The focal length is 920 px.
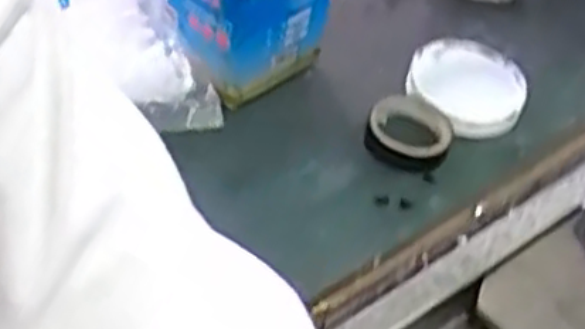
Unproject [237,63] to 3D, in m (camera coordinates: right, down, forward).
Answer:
(-0.037, -0.069, 0.617)

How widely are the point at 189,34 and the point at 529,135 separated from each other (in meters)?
0.256

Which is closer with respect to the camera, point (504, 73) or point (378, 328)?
point (378, 328)

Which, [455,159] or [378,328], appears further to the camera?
[455,159]

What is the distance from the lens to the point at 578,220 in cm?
60.9

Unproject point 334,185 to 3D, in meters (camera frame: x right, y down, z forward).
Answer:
(0.029, 0.014, 0.631)

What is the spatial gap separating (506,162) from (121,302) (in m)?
0.474

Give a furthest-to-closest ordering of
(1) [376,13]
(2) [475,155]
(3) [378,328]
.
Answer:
1. (1) [376,13]
2. (2) [475,155]
3. (3) [378,328]

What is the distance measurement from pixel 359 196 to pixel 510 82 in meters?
0.153

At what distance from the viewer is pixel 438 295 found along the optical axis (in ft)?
1.870

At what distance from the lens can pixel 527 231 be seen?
61.1 centimetres

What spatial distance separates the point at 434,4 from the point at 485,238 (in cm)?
22.7

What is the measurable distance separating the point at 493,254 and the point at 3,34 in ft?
1.434

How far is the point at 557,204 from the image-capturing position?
62.4 cm

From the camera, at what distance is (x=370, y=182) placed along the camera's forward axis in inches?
24.55

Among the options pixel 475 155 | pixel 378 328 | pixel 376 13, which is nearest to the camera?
pixel 378 328

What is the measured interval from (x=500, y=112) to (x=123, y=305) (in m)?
0.481

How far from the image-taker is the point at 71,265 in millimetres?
217

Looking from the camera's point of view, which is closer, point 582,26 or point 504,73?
point 504,73

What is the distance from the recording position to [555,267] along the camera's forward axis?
598 mm

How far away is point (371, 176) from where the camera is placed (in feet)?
2.053

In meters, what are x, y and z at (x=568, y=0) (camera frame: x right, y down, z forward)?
(0.227, -0.135, 0.768)

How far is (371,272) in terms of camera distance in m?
0.577
